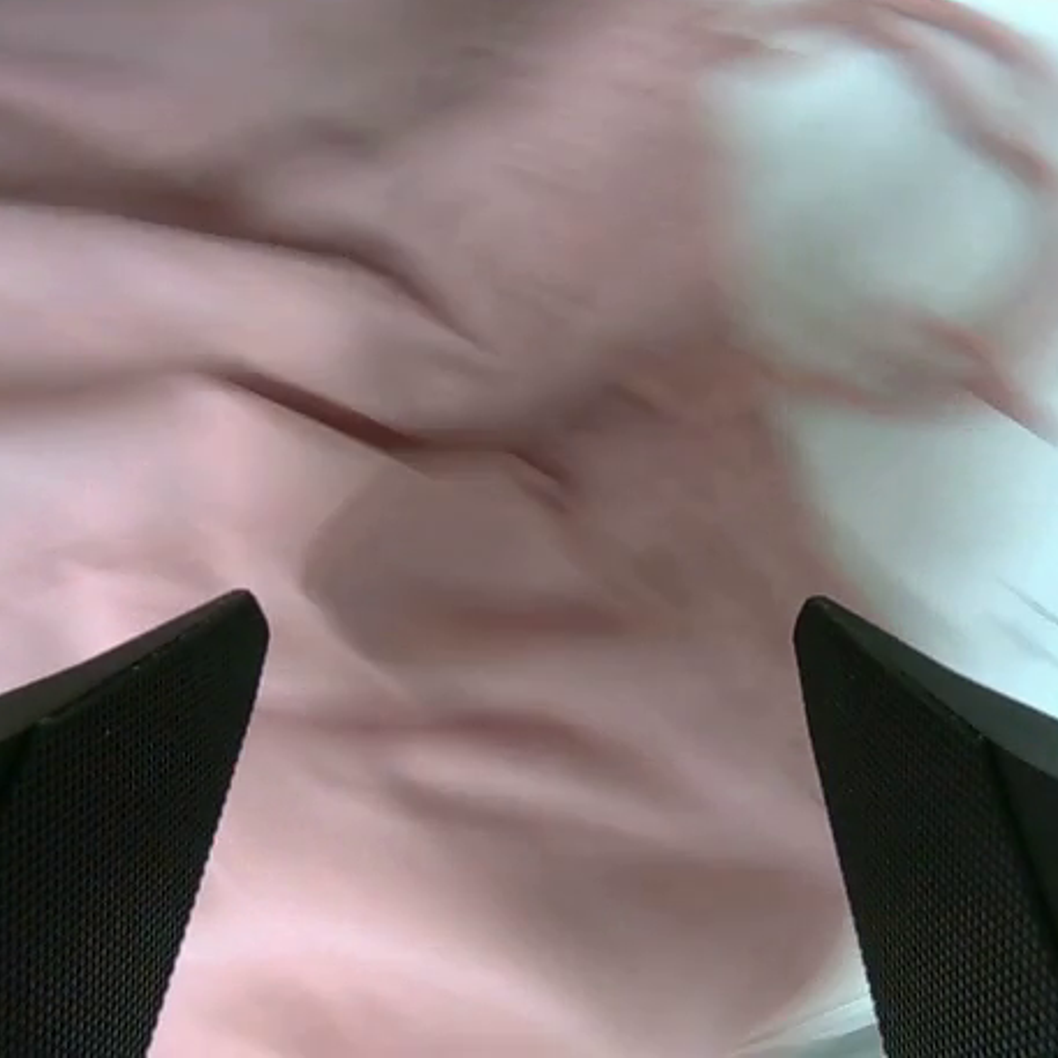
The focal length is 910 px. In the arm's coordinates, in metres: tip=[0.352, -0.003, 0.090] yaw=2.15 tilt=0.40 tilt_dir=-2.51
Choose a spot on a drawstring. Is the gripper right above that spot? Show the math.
Drawstring: pixel (892, 17)
Going straight down, the gripper lands at: (548, 438)
Offset right in the image ≈ 0.067 m
Offset up in the image ≈ 0.089 m
Image right, in the arm's axes = (cos(yaw), sin(yaw)) = (cos(2.15), sin(2.15)) = (-0.547, 0.837)
Image up, in the arm's axes = (-sin(yaw), cos(yaw)) = (-0.837, -0.547)
Move = offset right × image right + offset up × image up = 0.067 × (-0.547, 0.837) + 0.089 × (-0.837, -0.547) = (-0.111, 0.007) m
Target = tip + move = (0.352, -0.003) + (-0.111, 0.007) = (0.241, 0.004) m
Distance to move = √((-0.111)² + 0.007²) = 0.111 m
Lined up (within 0.02 m)? 0.111 ≥ 0.02, so no
